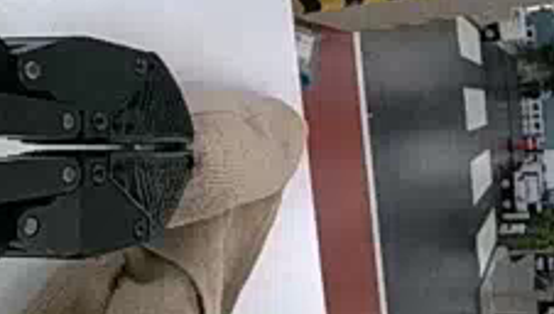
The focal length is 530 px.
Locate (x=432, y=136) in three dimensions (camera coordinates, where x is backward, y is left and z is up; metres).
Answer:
(-4.699, -1.426, 0.190)

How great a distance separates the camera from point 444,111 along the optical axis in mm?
5216

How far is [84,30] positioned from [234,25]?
15.9 centimetres

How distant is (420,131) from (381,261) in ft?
4.856

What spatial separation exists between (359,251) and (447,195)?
248.8cm

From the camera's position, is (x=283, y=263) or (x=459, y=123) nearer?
(x=283, y=263)

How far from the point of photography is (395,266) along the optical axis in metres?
3.473

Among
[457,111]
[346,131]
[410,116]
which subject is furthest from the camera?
[457,111]

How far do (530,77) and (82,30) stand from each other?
33.424 feet

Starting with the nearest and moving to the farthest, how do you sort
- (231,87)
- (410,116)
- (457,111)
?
(231,87), (410,116), (457,111)

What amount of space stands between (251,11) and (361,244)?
259.3 cm

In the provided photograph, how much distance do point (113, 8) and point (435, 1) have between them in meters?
2.092

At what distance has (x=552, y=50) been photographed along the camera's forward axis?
29.345 feet

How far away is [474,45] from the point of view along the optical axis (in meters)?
7.380

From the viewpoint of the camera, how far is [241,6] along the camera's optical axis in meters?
0.483

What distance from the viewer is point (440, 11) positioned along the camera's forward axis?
2449mm

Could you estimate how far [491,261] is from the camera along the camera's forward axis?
7.208m

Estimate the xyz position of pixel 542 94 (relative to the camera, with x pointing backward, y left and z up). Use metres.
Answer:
(-9.117, -4.902, 1.157)

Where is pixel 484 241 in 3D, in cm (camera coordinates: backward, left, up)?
(-680.5, -278.3, -114.4)

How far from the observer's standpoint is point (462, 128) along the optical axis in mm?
5977

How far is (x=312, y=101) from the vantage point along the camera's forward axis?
251.9 centimetres

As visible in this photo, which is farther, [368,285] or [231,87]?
[368,285]
